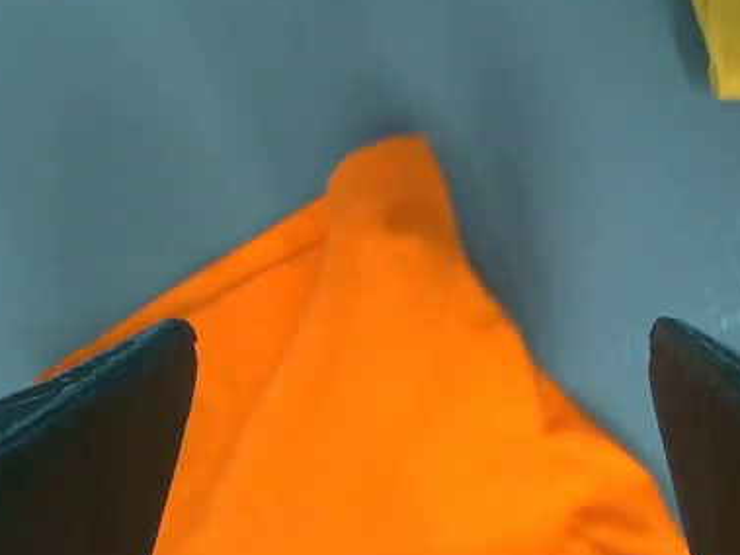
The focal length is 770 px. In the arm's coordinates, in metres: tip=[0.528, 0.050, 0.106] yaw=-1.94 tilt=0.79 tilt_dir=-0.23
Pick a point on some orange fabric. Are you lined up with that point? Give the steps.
Orange fabric: pixel (403, 516)
Where the gripper would land if it went straight down: (453, 285)
Error right in the picture: about -0.016 m
Error up in the picture: about -0.076 m
Picture right, in the arm's axes = (cos(yaw), sin(yaw)) = (cos(-1.94), sin(-1.94)) = (-0.361, -0.933)
Picture up, in the arm's axes = (-sin(yaw), cos(yaw)) = (0.933, -0.361)
Move = error right * picture right + error up * picture up = -0.016 * (-0.361, -0.933) + (-0.076) * (0.933, -0.361) = (-0.065, 0.042) m
Target = tip + move = (0.528, 0.050) + (-0.065, 0.042) = (0.463, 0.092) m
Length of the move = sqrt((-0.065)^2 + 0.042^2) = 0.077 m
Lined up (within 0.02 m)? 0.077 >= 0.02, so no
